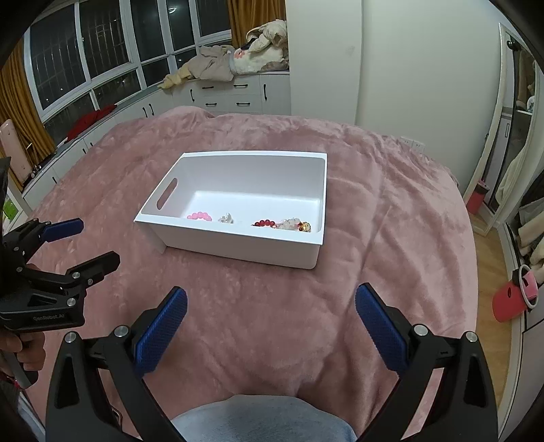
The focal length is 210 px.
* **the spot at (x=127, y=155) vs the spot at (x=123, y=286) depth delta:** 24 cm
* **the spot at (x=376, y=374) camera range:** 18 cm
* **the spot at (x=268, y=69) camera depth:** 121 cm
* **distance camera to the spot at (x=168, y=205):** 37 cm
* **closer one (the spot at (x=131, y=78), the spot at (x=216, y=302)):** The spot at (x=216, y=302)
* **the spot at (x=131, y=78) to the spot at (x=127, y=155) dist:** 224 cm
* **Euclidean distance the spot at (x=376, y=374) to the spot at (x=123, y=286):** 43 cm
